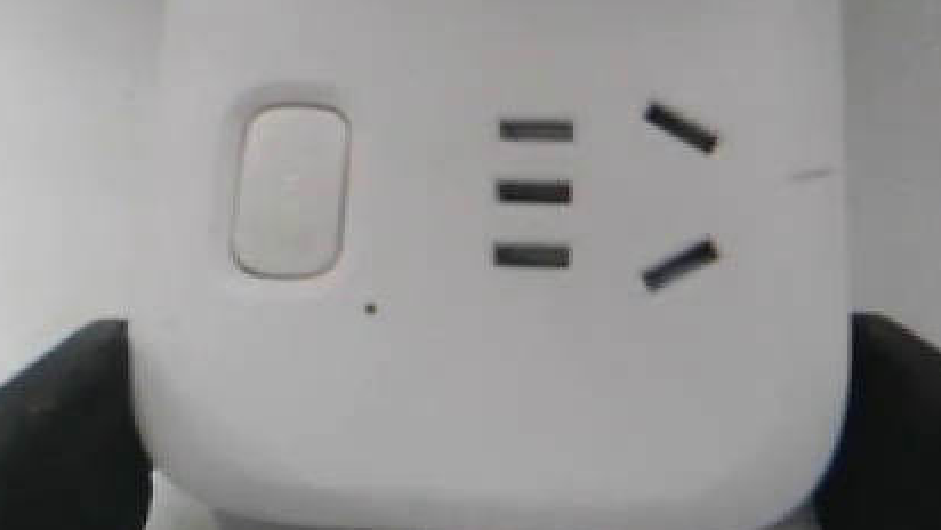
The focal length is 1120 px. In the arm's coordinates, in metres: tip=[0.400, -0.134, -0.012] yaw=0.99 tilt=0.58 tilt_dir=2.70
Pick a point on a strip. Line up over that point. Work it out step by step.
Strip: pixel (505, 334)
Where the gripper would land: (493, 445)
Error right in the image ≈ 0.002 m
Error up in the image ≈ 0.011 m
Image right, in the arm's axes = (cos(yaw), sin(yaw)) = (cos(0.99), sin(0.99)) = (0.549, 0.836)
Image up, in the arm's axes = (-sin(yaw), cos(yaw)) = (-0.836, 0.549)
Move = error right × image right + error up × image up = 0.002 × (0.549, 0.836) + 0.011 × (-0.836, 0.549) = (-0.008, 0.008) m
New position = tip + move = (0.400, -0.134) + (-0.008, 0.008) = (0.392, -0.126) m
Length of the move = √((-0.008)² + 0.008²) = 0.011 m
Already lined up (within 0.02 m)? 0.011 < 0.02, so yes
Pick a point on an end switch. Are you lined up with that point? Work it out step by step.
End switch: pixel (291, 188)
Where the gripper would land: (493, 445)
Error right in the image ≈ -0.020 m
Error up in the image ≈ 0.026 m
Image right, in the arm's axes = (cos(yaw), sin(yaw)) = (cos(0.99), sin(0.99)) = (0.549, 0.836)
Image up, in the arm's axes = (-sin(yaw), cos(yaw)) = (-0.836, 0.549)
Move = error right × image right + error up × image up = -0.020 × (0.549, 0.836) + 0.026 × (-0.836, 0.549) = (-0.033, -0.002) m
New position = tip + move = (0.400, -0.134) + (-0.033, -0.002) = (0.367, -0.136) m
Length of the move = √((-0.033)² + (-0.002)²) = 0.033 m
Lined up (within 0.02 m)? 0.033 ≥ 0.02, so no
